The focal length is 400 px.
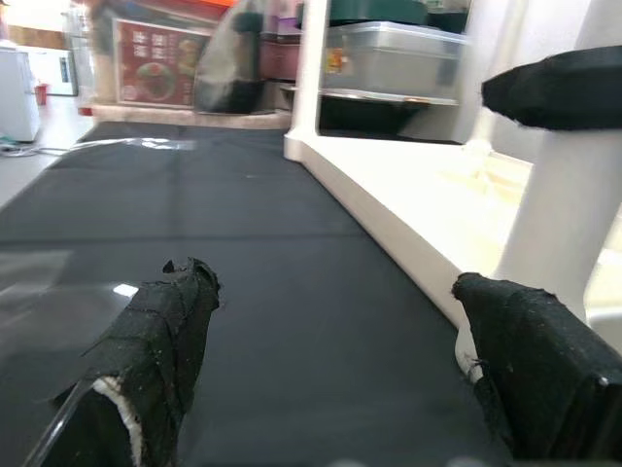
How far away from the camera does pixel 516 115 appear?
138 millimetres

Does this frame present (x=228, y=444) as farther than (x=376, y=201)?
No

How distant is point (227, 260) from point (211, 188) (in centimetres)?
15.9

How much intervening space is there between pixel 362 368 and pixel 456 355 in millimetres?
52

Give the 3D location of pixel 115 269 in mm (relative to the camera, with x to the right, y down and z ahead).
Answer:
(-125, 22, 245)

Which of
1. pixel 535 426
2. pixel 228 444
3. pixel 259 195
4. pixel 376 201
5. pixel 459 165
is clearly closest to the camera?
pixel 535 426

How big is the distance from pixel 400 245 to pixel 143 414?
0.247 m

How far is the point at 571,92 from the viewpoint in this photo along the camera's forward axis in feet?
0.389

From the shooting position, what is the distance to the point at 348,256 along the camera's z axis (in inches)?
11.82

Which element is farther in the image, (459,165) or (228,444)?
(459,165)

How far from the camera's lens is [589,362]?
0.061m

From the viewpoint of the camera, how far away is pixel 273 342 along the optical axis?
20.0 cm

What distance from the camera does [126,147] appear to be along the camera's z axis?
514 mm

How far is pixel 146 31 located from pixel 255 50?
0.817 feet

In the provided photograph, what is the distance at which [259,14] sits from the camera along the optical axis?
0.935m

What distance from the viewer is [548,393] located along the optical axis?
0.067 meters

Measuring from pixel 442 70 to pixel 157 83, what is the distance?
60.8 centimetres

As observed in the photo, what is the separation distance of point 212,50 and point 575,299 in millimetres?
914

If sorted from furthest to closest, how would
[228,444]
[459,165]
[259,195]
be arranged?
[459,165] → [259,195] → [228,444]

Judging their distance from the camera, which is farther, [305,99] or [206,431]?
[305,99]

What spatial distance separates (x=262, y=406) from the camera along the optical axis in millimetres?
162

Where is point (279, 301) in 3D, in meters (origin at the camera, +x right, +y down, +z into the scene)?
(-0.022, 0.039, 0.235)

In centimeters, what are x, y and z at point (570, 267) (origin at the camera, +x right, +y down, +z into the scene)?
(9.3, 1.2, 14.4)
